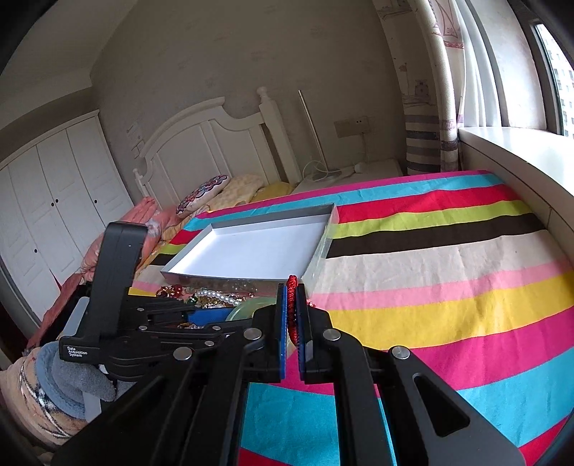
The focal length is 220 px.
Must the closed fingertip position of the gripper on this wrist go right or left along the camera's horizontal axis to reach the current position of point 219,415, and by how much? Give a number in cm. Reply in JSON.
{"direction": "left", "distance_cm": 1.8}

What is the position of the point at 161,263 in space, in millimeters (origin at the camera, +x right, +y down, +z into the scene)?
(-316, 64, 479)

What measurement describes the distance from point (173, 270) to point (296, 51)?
1.138 m

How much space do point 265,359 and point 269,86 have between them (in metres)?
1.260

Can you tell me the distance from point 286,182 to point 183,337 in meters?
1.194

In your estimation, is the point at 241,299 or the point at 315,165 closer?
the point at 241,299

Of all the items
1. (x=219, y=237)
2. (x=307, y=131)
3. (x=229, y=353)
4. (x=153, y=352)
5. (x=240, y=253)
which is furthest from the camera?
(x=307, y=131)

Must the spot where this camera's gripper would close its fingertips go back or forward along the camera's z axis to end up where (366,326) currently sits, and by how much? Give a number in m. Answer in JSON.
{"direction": "forward", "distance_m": 0.051}

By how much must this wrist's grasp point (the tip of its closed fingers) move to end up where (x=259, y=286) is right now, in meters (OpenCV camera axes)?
(-0.035, 0.022, 0.124)

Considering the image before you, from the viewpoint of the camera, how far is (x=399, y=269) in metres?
0.222

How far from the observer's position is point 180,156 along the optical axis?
140.0 cm

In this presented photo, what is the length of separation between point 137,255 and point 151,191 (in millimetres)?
2059

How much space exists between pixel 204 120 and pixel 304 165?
700 mm

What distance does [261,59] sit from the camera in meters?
0.904

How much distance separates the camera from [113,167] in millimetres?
1759

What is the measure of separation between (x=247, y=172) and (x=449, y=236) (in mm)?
1240

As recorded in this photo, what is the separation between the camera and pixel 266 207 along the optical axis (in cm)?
53.8

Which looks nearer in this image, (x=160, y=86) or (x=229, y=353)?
(x=229, y=353)

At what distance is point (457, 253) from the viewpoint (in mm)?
200

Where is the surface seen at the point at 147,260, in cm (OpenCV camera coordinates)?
(-81.0, 13.3, 107.9)

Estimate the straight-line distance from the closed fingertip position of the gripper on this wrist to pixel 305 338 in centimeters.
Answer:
5.3

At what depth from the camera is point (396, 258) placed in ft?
0.778

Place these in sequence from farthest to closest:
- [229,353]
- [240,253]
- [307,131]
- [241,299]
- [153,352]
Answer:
1. [307,131]
2. [240,253]
3. [241,299]
4. [153,352]
5. [229,353]

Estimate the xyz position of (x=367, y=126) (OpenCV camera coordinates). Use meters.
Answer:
(0.395, -0.555, 0.960)

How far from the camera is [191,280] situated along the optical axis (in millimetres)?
315

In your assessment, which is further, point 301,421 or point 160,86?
point 160,86

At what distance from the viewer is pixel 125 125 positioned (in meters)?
1.456
